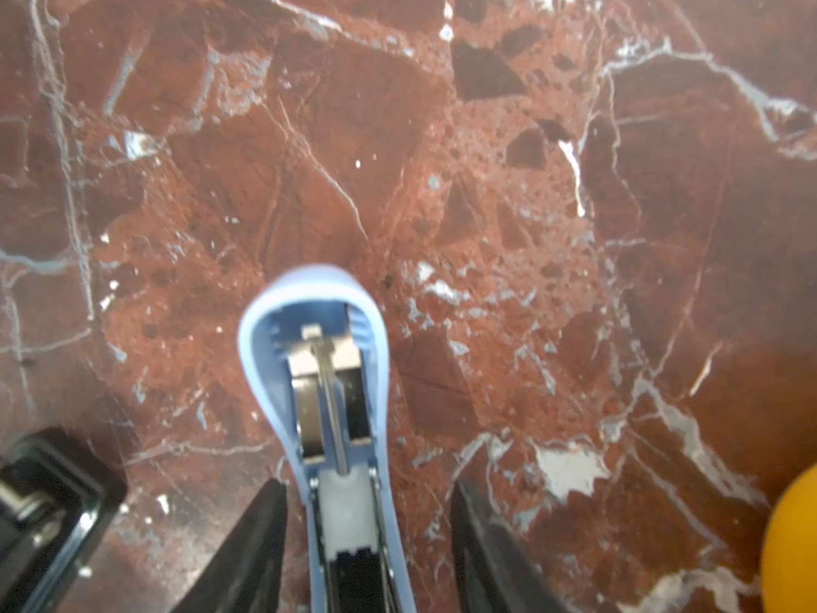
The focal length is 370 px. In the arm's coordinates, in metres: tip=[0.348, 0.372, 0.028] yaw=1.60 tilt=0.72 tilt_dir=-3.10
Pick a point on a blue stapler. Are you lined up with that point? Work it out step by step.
Blue stapler: at (324, 387)
Going straight down, the gripper lands at: (360, 496)
Error right in the image ≈ -0.007 m
Error up in the image ≈ 0.025 m
Image right, in the arm's axes = (cos(yaw), sin(yaw)) = (cos(1.60), sin(1.60)) = (-0.029, 1.000)
Image up, in the arm's axes = (-sin(yaw), cos(yaw)) = (-1.000, -0.029)
Move = error right · image right + error up · image up = -0.007 · (-0.029, 1.000) + 0.025 · (-1.000, -0.029) = (-0.025, -0.008) m
Target = tip + move = (0.348, 0.372) + (-0.025, -0.008) = (0.323, 0.364) m
Distance to move = √((-0.025)² + (-0.008)²) = 0.026 m
Lined up (within 0.02 m)? 0.026 ≥ 0.02, so no
